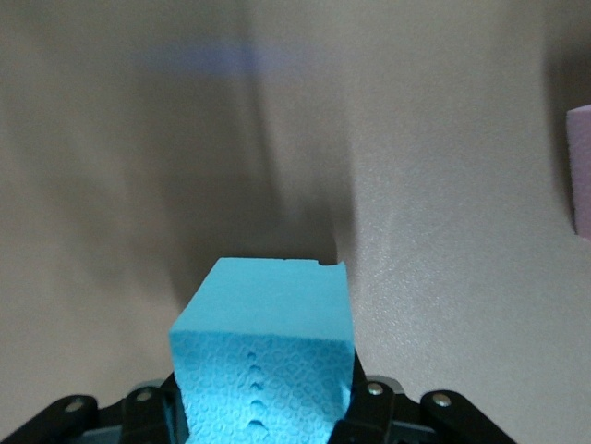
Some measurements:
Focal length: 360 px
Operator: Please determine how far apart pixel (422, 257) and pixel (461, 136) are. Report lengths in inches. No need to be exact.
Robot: 2 in
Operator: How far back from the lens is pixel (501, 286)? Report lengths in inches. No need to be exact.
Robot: 7 in
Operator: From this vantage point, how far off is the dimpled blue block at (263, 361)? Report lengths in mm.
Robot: 110 mm
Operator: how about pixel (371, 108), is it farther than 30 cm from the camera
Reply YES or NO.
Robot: NO
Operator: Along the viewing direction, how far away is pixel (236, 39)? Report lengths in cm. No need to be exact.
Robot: 15 cm
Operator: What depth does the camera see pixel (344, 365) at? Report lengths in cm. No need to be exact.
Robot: 11 cm
